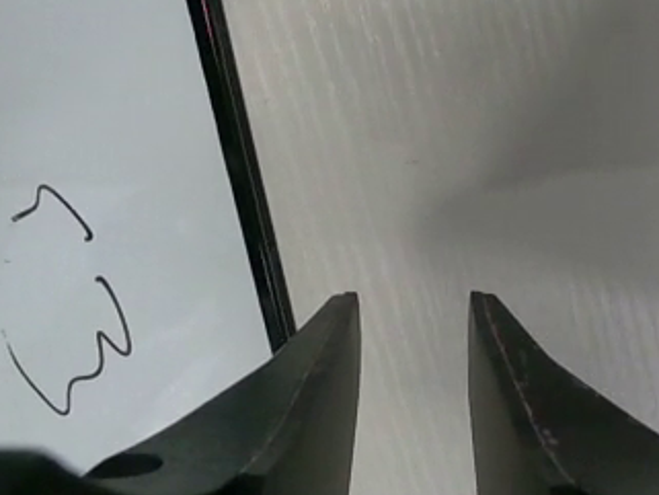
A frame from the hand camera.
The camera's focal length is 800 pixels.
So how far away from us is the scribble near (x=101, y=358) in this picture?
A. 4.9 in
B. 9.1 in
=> B
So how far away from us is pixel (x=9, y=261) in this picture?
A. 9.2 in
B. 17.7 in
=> A
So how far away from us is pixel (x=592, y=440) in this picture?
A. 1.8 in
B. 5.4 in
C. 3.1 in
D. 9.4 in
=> C
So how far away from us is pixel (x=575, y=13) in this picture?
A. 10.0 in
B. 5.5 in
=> B
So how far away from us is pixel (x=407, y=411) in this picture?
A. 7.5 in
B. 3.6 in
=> A
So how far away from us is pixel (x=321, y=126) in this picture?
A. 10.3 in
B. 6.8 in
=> B
